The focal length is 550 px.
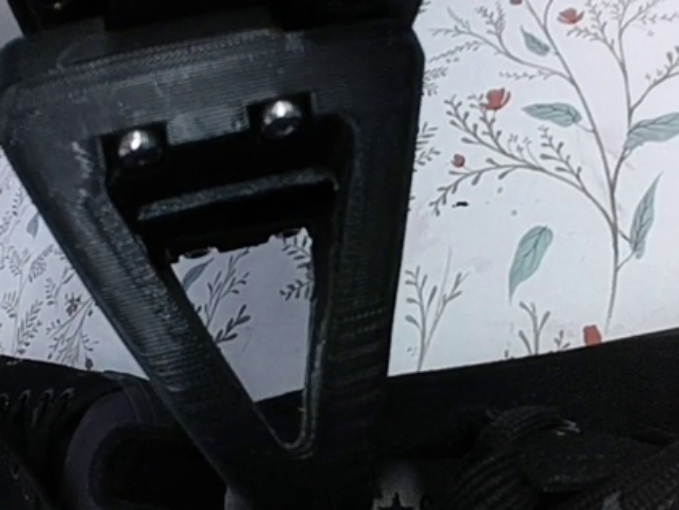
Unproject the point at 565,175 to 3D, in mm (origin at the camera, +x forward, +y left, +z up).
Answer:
(176, -77, 28)

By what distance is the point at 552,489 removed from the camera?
7.7 centimetres

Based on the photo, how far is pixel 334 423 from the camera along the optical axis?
0.082 meters

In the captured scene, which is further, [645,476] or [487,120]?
[487,120]

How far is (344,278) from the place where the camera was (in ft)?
0.273

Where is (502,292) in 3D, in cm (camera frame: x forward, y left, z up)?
(16.8, -5.1, -1.2)

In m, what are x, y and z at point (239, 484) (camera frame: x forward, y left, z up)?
(0.079, 0.015, -0.035)

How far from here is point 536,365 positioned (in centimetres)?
11.8

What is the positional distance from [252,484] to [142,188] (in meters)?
0.049

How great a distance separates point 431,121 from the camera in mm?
219

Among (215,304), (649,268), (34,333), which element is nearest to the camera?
(649,268)

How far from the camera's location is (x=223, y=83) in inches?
3.04

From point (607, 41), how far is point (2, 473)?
31.5 cm

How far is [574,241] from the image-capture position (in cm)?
16.3

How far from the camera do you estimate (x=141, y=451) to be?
11.6 centimetres

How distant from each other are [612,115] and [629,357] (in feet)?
0.347

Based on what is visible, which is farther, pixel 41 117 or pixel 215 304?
pixel 215 304

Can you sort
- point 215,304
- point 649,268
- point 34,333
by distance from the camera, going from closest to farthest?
point 649,268 → point 215,304 → point 34,333

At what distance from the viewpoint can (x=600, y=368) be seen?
4.31 inches

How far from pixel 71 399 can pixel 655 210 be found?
0.696ft

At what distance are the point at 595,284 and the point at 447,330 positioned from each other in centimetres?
4.9

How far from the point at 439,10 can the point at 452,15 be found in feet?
0.035

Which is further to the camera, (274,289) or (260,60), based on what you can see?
(274,289)
